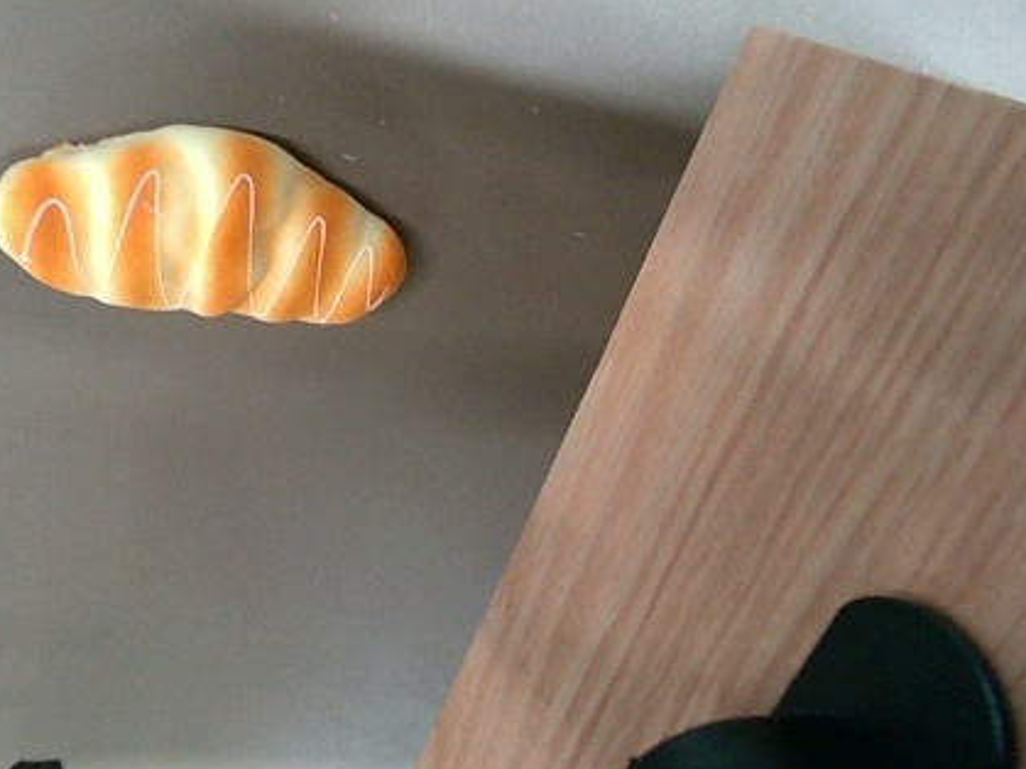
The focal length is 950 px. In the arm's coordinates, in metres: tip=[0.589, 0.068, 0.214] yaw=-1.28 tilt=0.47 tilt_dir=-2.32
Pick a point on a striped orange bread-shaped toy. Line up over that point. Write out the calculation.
Striped orange bread-shaped toy: pixel (202, 221)
Where the gripper would land: (231, 297)
Gap right in the image: about -0.007 m
Gap up in the image: about 0.027 m
Image right, in the arm's axes = (cos(yaw), sin(yaw)) = (cos(-1.28), sin(-1.28)) = (0.287, -0.958)
Image up, in the arm's axes = (-sin(yaw), cos(yaw)) = (0.958, 0.287)
Move = gap right * image right + gap up * image up = -0.007 * (0.287, -0.958) + 0.027 * (0.958, 0.287) = (0.024, 0.014) m
New position = tip + move = (0.589, 0.068) + (0.024, 0.014) = (0.613, 0.082) m
Distance to move = sqrt(0.024^2 + 0.014^2) = 0.028 m
Already lined up (within 0.02 m)? 0.028 >= 0.02, so no
